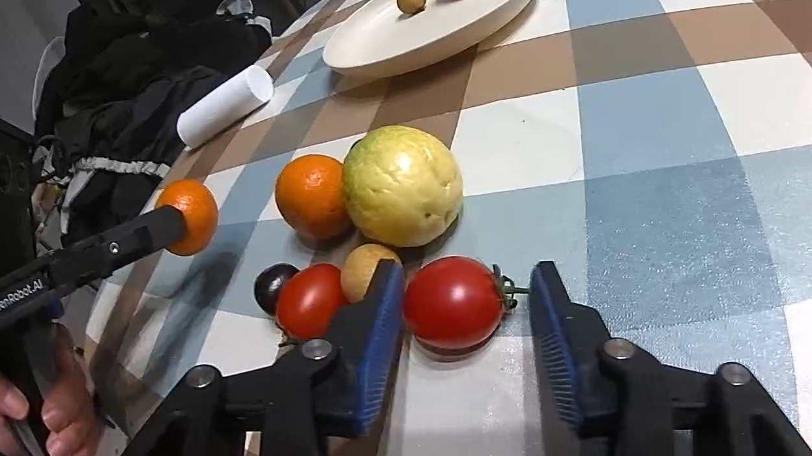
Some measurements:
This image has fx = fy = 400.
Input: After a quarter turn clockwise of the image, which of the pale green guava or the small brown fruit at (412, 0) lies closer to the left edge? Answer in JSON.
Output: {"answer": "the pale green guava"}
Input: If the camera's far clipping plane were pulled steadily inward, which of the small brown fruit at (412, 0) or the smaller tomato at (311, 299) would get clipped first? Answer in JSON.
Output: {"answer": "the small brown fruit"}
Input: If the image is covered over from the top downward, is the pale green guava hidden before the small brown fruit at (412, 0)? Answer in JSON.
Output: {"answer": "no"}
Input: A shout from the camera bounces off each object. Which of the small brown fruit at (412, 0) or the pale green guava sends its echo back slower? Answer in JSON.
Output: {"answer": "the small brown fruit"}
